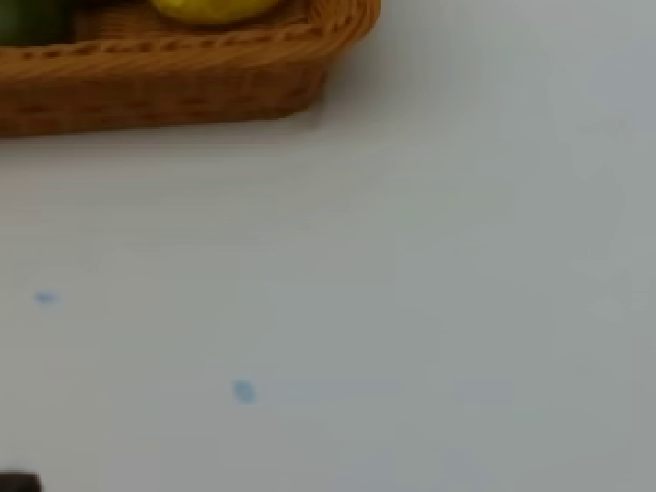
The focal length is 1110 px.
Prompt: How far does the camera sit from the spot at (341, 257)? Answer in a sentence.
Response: From the lens, the spot at (341, 257) is about 0.49 m away.

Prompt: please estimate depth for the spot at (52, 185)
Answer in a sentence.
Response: From the viewpoint of this photo, the spot at (52, 185) is 0.53 m away.

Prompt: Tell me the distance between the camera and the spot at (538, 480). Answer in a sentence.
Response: The estimated depth of the spot at (538, 480) from the camera is 0.41 m.

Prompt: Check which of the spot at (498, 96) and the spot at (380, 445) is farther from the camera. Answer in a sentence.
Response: Of the spot at (498, 96) and the spot at (380, 445), the camera is farther from the spot at (498, 96).

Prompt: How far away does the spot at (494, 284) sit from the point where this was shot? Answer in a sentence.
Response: The range from the camera to the spot at (494, 284) is 0.48 m.

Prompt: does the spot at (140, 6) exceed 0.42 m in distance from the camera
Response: Yep.

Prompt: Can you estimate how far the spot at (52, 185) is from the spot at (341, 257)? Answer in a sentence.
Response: The direct distance between the spot at (341, 257) and the spot at (52, 185) works out to 0.14 m.

